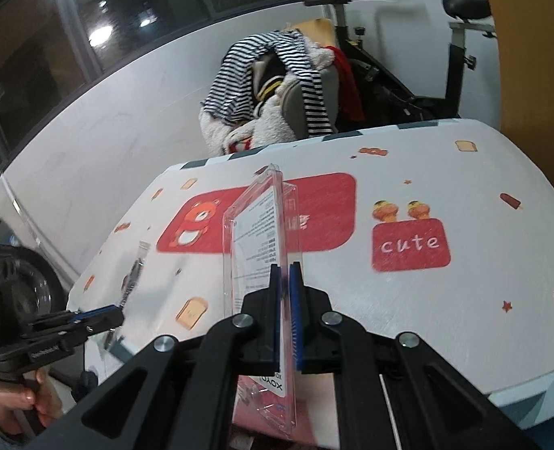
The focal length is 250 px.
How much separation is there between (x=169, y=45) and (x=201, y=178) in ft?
2.766

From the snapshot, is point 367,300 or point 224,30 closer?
point 367,300

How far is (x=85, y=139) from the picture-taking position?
89.0 cm

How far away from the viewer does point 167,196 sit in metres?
0.619

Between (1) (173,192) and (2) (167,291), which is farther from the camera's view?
(1) (173,192)

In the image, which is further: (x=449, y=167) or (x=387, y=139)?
(x=387, y=139)

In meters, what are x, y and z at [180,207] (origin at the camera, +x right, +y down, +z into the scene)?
(-0.226, -0.038, 0.548)

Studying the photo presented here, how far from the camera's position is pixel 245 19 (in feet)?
3.208

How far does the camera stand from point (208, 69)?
1.036 metres

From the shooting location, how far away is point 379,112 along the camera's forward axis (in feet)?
3.259

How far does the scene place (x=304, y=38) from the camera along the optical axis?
751 mm

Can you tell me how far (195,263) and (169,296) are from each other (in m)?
0.068

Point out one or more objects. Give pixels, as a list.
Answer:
- clear red-and-white phone case package [257,242]

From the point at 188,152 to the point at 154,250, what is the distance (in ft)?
2.886

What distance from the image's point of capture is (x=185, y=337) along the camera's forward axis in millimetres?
279

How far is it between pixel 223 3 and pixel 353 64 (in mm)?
884

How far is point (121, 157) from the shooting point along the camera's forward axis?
1.028m

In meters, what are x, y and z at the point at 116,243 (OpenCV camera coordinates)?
(-0.411, 0.053, 0.540)
